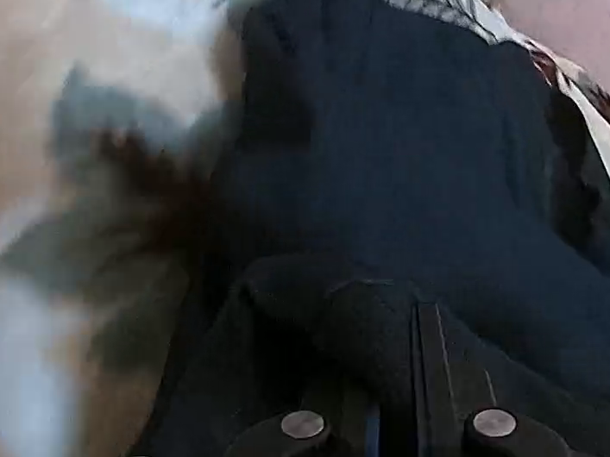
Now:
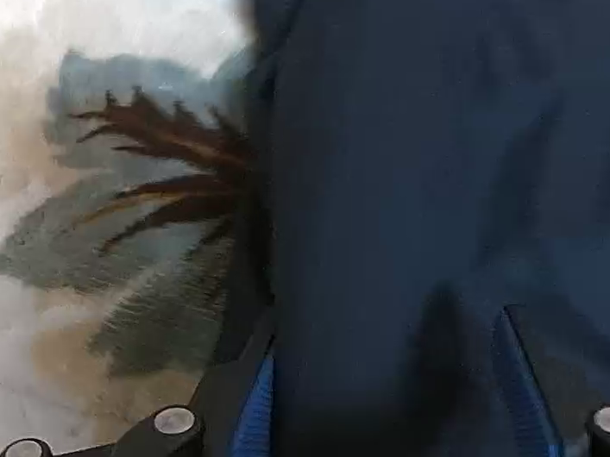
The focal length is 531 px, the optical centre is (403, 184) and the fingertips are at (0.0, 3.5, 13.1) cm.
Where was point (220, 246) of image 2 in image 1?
[182, 280]
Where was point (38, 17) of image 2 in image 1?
[49, 23]
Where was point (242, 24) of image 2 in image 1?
[220, 83]
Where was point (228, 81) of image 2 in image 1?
[200, 137]
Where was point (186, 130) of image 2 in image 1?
[164, 176]
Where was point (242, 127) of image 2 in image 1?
[205, 184]
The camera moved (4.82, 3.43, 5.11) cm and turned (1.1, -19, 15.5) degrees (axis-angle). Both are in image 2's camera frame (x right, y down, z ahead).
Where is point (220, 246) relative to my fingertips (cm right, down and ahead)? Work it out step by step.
Match in image 1: (182, 280)
Lens distortion: noticeable, but triangulation still works here
Without the rotation = (182, 280) rotated by (-1.1, 19, -15.5) degrees = (399, 313)
Shift in x = 399 - 220 = 179 px
Pixels from centre = 399 - 403 = -4 px
Depth = (focal length * move right - pixels from centre * move ahead) / shift = (531 * 4.82 - (-4) * 5.11) / 179 = (2559.42 - (-20.44)) / 179 = 2579.86 / 179 = 14.4 cm
Right of the camera ≈ -5.2 cm
Down from the camera ≈ 1.8 cm
From the fingertips = (right, down, depth) - fingertips = (-5.2, 1.8, 14.4) - (0.0, 3.5, 13.1) = (-5.2, -1.7, 1.3) cm
Is that point where the fingertips would close? no
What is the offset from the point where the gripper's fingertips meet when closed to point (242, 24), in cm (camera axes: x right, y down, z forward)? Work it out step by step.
Match in image 1: (220, 83)
Lens distortion: noticeable, but triangulation still works here
Without the rotation = (220, 83) rotated by (-1.1, 19, -15.5) degrees = (384, 126)
Shift in x = 384 - 242 = 142 px
Pixels from centre = 384 - 403 = -19 px
Depth = (focal length * move right - pixels from centre * move ahead) / shift = (531 * 4.82 - (-19) * 5.11) / 142 = (2559.42 - (-97.09)) / 142 = 2656.51 / 142 = 18.7 cm
Right of the camera ≈ -6.1 cm
Down from the camera ≈ -6.0 cm
From the fingertips = (right, down, depth) - fingertips = (-6.1, -6.0, 18.7) - (0.0, 3.5, 13.1) = (-6.1, -9.5, 5.6) cm
Is that point where the fingertips would close? no
